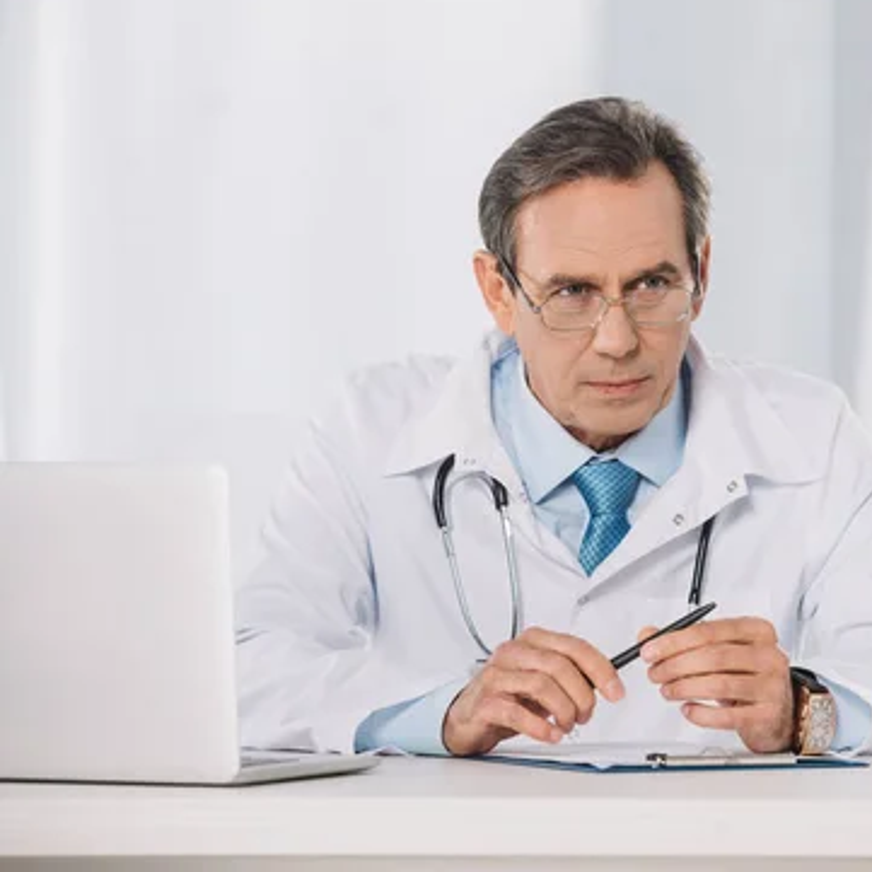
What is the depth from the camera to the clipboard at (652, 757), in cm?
274.4
